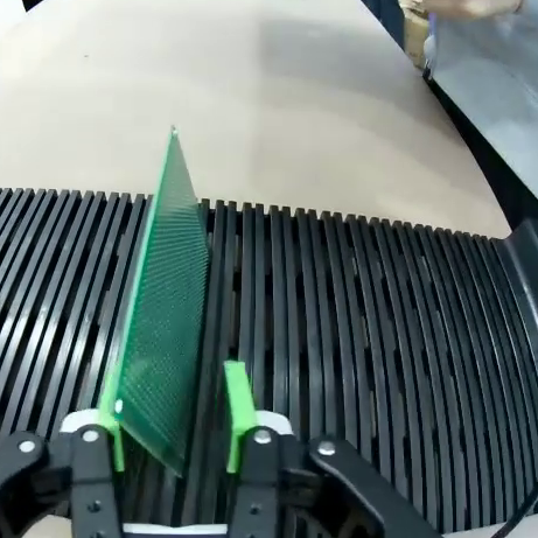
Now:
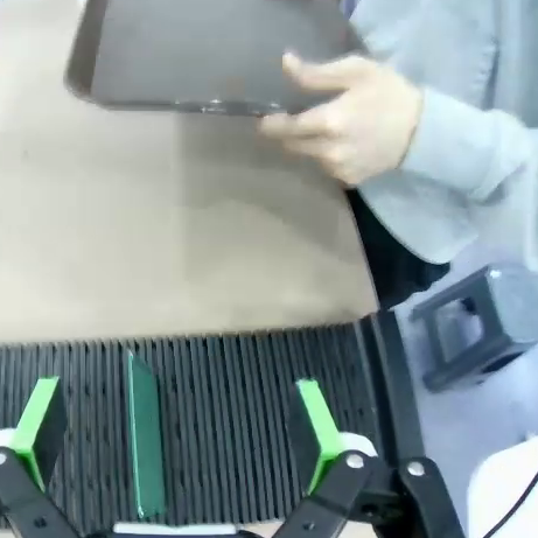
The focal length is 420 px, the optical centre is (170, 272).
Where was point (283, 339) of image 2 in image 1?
[391, 233]
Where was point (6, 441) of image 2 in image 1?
on the gripper
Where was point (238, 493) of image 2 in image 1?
hidden
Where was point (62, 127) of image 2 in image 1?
[130, 43]
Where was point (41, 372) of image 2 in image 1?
[22, 221]
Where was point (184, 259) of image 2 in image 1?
[256, 147]
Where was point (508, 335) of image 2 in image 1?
out of view
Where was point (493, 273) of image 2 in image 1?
out of view
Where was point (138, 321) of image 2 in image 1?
hidden
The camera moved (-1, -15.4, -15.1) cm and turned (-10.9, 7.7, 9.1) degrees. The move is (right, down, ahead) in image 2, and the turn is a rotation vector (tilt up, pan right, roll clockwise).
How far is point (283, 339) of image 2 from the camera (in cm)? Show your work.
In image 1: (391, 233)
Lens distortion: too large to triangulate
Estimated depth ≈ 39.5 cm
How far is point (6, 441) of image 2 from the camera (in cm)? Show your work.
In image 1: it moves with the camera, so can't triangulate
Estimated depth ≈ 9.6 cm
